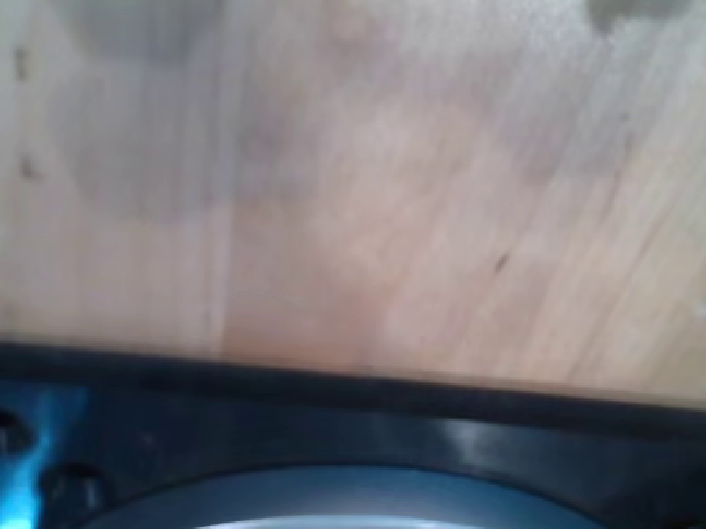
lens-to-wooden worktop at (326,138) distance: 10.7 centimeters.
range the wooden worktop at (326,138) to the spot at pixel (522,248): 3.0 centimeters.
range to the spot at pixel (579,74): 10.2 centimeters.
